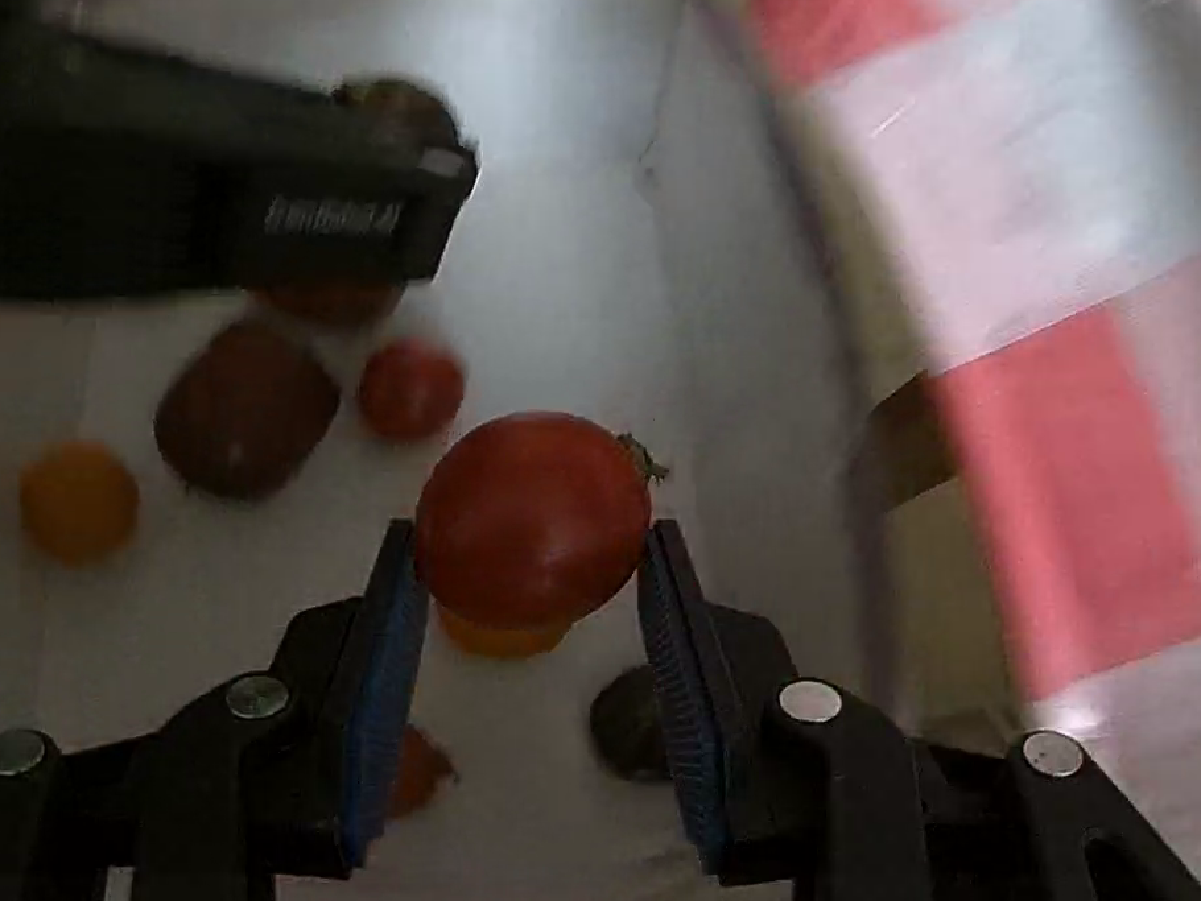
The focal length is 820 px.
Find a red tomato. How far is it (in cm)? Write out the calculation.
Location: (537, 509)
Edges: (416, 519), (649, 519)
Size in the image = 649 - 416 = 233 px
Physical size ≈ 3.4 cm
Distance = focal length × physical size / size in the image = 820 × 3.4 / 233 = 12.0 cm
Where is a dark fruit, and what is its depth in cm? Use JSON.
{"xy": [251, 403], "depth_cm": 24.1}
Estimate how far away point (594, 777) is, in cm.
23.4
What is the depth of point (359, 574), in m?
0.263
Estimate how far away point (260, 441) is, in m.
0.240
